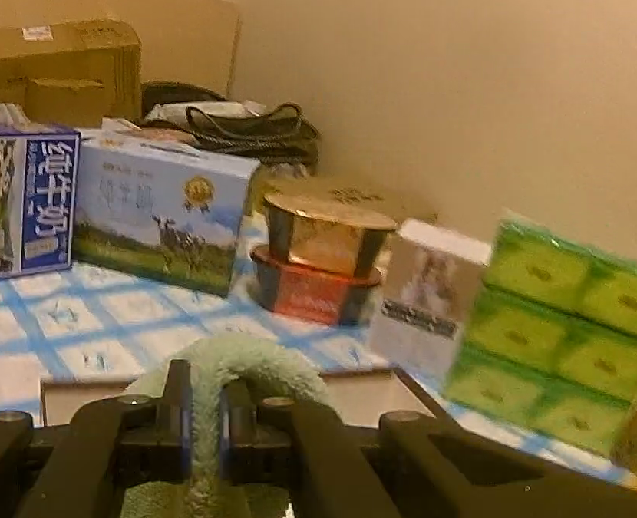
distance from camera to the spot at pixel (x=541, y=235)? 68.7cm.
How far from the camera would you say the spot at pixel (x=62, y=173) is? 78.6cm.
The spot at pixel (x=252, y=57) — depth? 184.5cm.
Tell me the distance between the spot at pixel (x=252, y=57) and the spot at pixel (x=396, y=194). 73.9cm.
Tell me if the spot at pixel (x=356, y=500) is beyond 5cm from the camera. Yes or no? Yes.
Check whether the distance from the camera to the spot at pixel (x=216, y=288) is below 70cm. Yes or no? No.
